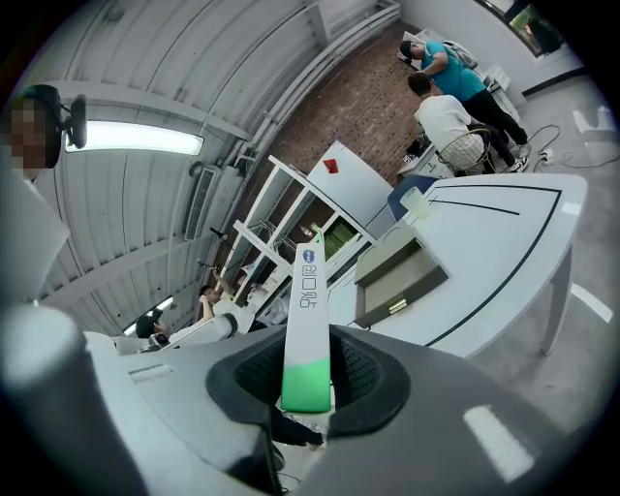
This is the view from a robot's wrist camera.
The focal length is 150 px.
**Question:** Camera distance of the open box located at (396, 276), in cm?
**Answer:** Around 38 centimeters.

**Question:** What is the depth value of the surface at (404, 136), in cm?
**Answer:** Around 153 centimeters.

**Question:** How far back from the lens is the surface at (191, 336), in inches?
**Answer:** Around 5 inches.

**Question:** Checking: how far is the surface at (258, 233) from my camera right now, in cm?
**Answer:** Around 250 centimeters.

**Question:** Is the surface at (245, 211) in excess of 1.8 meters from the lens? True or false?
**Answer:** True.

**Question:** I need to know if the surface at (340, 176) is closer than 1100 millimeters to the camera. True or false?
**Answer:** False.

